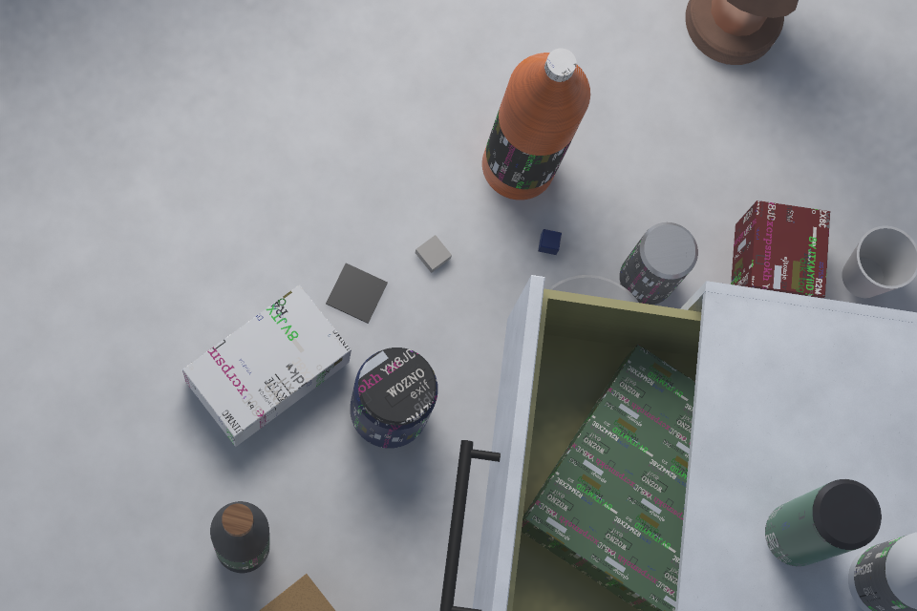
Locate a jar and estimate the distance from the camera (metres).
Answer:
[393,397], 1.733 metres

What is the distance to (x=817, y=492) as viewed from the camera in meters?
1.243

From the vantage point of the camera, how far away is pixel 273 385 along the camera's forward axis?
5.906ft

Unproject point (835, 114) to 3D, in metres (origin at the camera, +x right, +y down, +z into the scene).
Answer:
(0.462, -0.235, 2.023)

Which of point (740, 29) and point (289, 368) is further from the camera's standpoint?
point (740, 29)

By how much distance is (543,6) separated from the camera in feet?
6.623

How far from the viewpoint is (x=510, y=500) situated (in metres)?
1.354

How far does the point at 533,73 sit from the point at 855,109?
525 mm

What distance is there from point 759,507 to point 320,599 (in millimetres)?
554

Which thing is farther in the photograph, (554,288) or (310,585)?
(554,288)

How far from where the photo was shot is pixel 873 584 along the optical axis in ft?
4.263

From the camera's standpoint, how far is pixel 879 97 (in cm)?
203.5

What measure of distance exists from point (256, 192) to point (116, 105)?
0.194 metres

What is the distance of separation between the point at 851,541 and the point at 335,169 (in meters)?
0.899

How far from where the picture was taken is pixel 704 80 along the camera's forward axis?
2016 mm

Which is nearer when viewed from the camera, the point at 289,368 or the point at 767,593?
the point at 767,593

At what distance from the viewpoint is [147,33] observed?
6.417 ft

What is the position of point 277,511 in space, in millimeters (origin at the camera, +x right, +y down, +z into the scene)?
(-201, 228, 1830)

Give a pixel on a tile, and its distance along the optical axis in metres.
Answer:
(356,293), 1.899 metres
